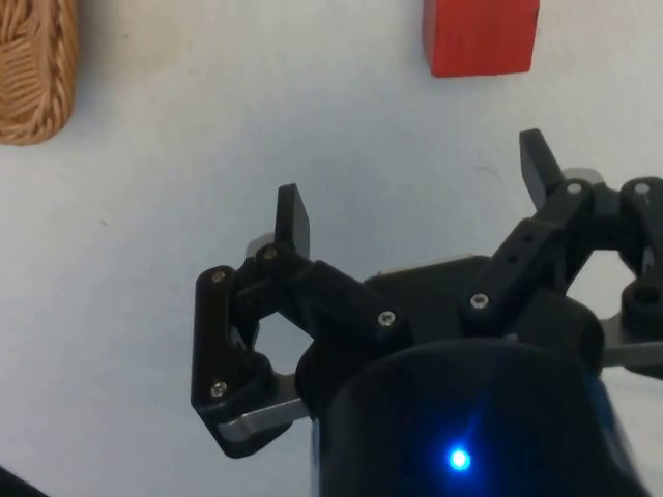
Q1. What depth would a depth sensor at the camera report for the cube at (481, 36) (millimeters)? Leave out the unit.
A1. 303

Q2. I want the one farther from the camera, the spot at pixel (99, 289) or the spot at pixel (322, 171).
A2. spot at pixel (99, 289)

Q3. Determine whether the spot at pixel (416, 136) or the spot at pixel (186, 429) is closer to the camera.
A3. spot at pixel (416, 136)

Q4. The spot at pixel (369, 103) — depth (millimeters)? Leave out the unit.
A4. 381

